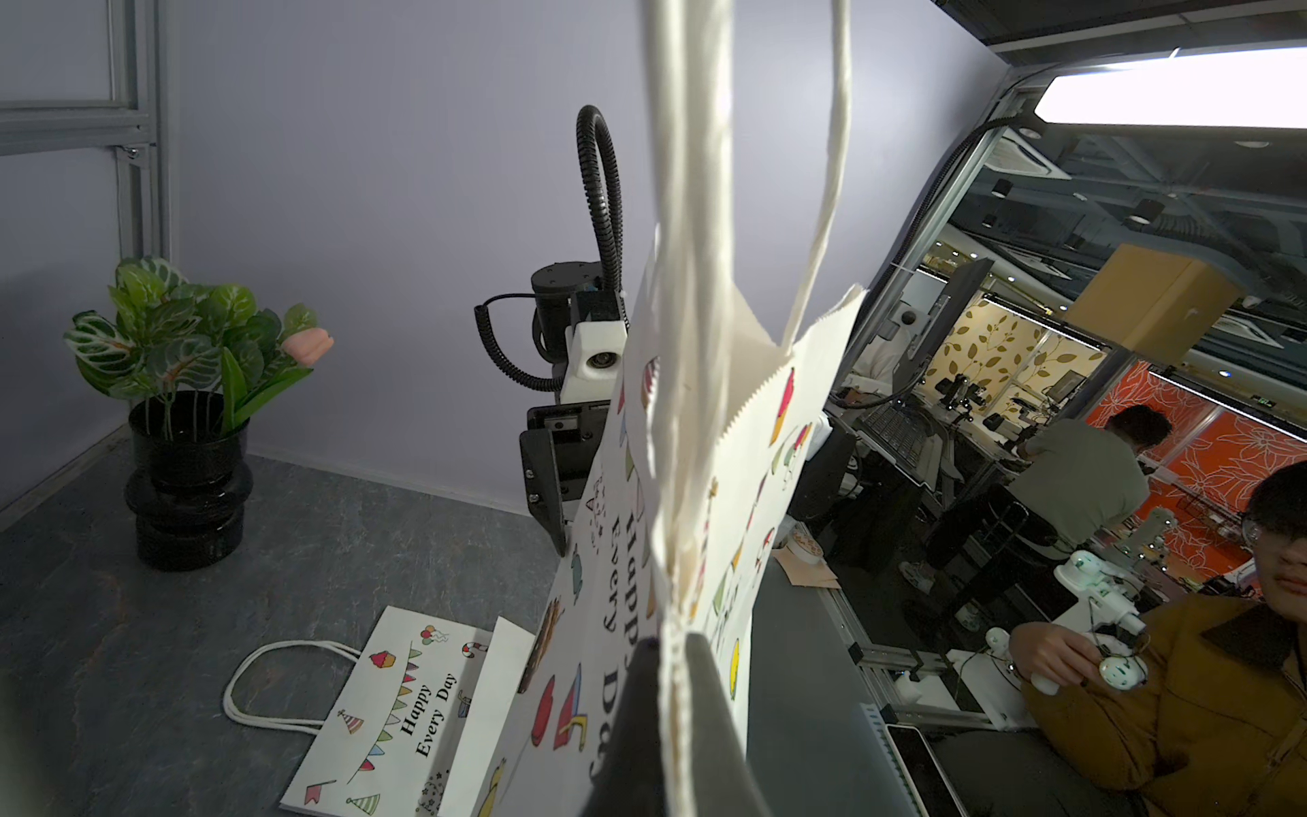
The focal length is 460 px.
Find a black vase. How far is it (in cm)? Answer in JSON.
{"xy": [192, 481], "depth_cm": 49.5}
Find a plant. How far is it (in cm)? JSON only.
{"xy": [192, 335], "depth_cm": 46.1}
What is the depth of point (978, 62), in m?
0.665
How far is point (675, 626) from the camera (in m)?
0.086
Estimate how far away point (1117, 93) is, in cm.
52.5
